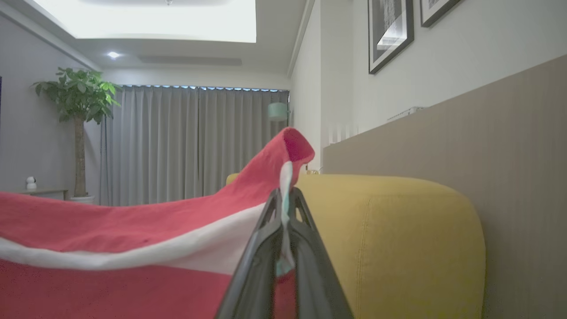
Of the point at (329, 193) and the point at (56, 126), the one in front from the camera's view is the point at (329, 193).
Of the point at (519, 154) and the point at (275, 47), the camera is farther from the point at (275, 47).
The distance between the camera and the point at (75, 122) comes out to 2.83m.
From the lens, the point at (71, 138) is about 2.84m away.
